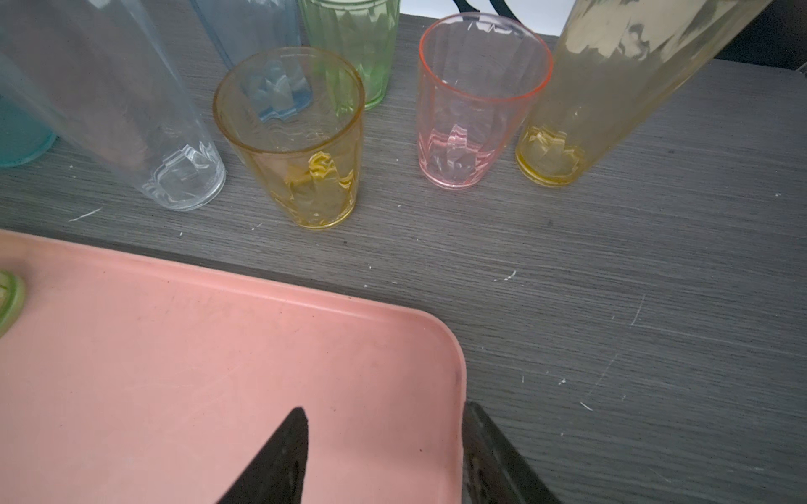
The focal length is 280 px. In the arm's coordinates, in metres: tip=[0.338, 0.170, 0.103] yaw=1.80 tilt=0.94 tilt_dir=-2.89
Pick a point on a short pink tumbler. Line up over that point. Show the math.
Short pink tumbler: pixel (473, 108)
Going straight down, the gripper lands at: (388, 412)
Offset right in the picture ≈ 0.055 m
Offset up in the picture ≈ 0.151 m
Picture right, in the arm's axes = (cos(yaw), sin(yaw)) = (cos(1.80), sin(1.80)) = (-0.227, 0.974)
Picture up, in the arm's axes = (-sin(yaw), cos(yaw)) = (-0.974, -0.227)
Move = offset right · picture right + offset up · picture up = 0.055 · (-0.227, 0.974) + 0.151 · (-0.974, -0.227) = (-0.160, 0.019) m
Target = tip + move = (0.338, 0.170) + (-0.160, 0.019) = (0.178, 0.189) m
Length of the move = √((-0.160)² + 0.019²) = 0.161 m
Already lined up (within 0.02 m)? 0.161 ≥ 0.02, so no
